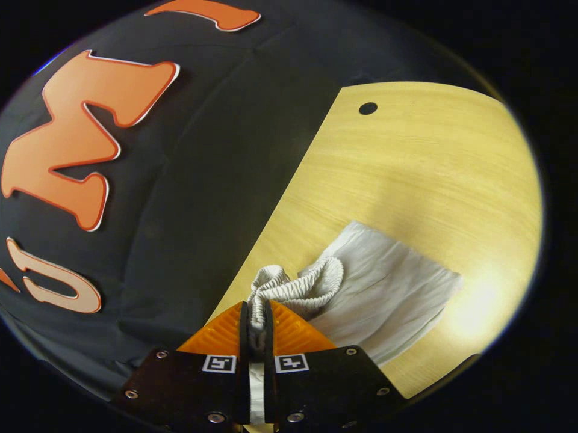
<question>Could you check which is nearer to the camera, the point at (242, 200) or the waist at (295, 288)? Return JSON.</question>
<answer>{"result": "waist at (295, 288)"}</answer>
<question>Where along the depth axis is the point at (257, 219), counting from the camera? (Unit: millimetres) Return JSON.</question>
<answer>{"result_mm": 481}</answer>
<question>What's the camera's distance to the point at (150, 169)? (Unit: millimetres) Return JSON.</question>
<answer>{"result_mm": 269}</answer>
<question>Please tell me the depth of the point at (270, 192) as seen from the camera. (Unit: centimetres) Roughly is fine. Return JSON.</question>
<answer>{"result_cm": 47}</answer>
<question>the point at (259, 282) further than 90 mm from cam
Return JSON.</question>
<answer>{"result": true}</answer>
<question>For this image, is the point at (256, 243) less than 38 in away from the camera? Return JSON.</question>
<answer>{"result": true}</answer>
